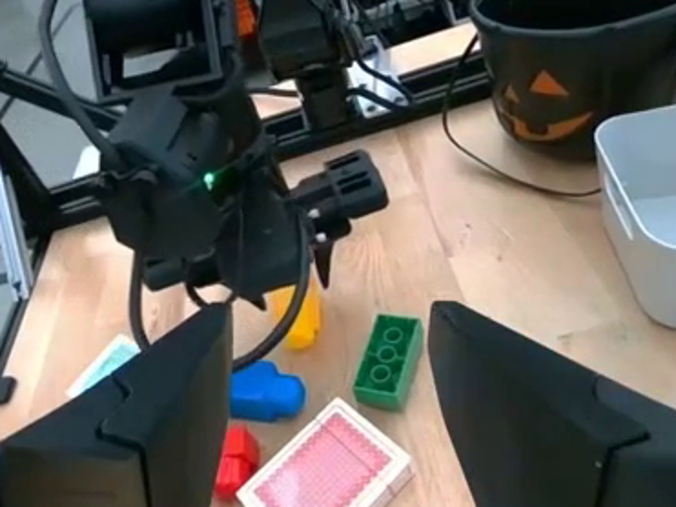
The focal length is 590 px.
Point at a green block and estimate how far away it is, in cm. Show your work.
Location: (389, 363)
Edges: (365, 353), (414, 368)
Size in pixels = √((414 - 365)² + (368 - 353)²) = 51 px
Real size ≈ 3.4 cm
Distance = focal length · real size / size in pixels = 590 · 3.4 / 51 = 39.3 cm
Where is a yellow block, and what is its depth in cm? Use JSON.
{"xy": [303, 345], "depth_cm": 45.0}
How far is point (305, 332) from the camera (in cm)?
44.5
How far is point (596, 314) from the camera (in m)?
0.400
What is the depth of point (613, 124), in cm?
41.6
